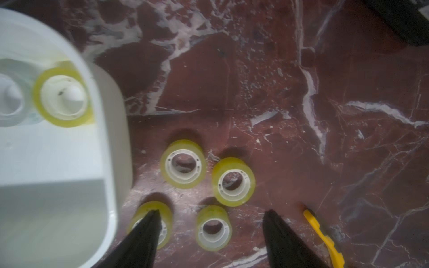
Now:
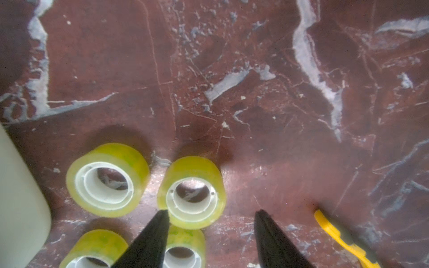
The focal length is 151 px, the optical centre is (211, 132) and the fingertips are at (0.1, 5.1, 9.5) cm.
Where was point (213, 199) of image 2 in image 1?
[245, 188]
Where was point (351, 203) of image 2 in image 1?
[326, 208]
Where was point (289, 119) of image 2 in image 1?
[295, 144]
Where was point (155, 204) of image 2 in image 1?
[206, 185]
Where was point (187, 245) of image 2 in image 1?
[221, 220]
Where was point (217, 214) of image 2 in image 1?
[247, 198]
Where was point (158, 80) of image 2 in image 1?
[225, 107]
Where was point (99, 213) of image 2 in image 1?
[174, 184]
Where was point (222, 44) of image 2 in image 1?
[265, 94]
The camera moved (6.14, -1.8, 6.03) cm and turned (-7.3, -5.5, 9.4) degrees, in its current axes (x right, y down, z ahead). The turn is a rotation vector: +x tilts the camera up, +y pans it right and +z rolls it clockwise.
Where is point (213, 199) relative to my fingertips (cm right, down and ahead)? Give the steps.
Same point in image 1: (245, 188)
Lens distortion: small
Without the rotation = (245, 188) rotated by (7.3, 5.5, -9.4) degrees = (266, 161)
Parallax in x = 266 - 213 = 53 px
Pixels from centre = 266 - 211 = 55 px
Depth = (focal length * move right - pixels from centre * move ahead) / parallax = (151 * 6.14 - 55 * 6.03) / 53 = (927.14 - 331.65) / 53 = 595.49 / 53 = 11.2 cm
Right of the camera ≈ 0.2 cm
Down from the camera ≈ 4.6 cm
From the fingertips = (right, down, depth) - fingertips = (0.2, 4.6, 11.2) - (0.1, 5.1, 9.5) = (0.1, -0.5, 1.7) cm
Between the fingers? no
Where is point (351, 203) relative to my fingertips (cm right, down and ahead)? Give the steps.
Same point in image 1: (326, 208)
Lens distortion: small
Without the rotation = (326, 208) rotated by (7.3, 5.5, -9.4) degrees = (354, 169)
Parallax in y = 169 - 203 = -34 px
Pixels from centre = 169 - 132 = 37 px
Depth = (focal length * move down - pixels from centre * move ahead) / parallax = (151 * (-1.8) - 37 * 6.03) / (-34) = (-271.8 - 223.11) / (-34) = -494.91 / (-34) = 14.6 cm
Right of the camera ≈ 13.6 cm
Down from the camera ≈ 6.5 cm
From the fingertips = (right, down, depth) - fingertips = (13.6, 6.5, 14.6) - (0.1, 5.1, 9.5) = (13.5, 1.4, 5.1) cm
Between the fingers? no
